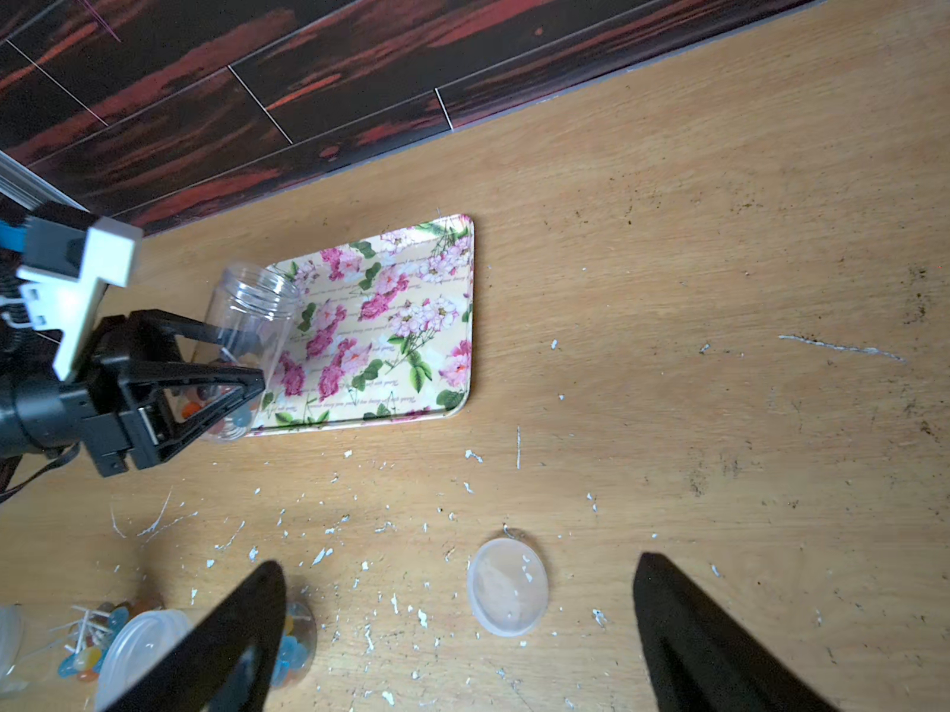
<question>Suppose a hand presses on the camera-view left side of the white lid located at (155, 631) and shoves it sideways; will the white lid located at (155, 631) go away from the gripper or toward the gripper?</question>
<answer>toward the gripper</answer>
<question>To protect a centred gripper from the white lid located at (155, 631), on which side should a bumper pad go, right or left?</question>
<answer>left</answer>
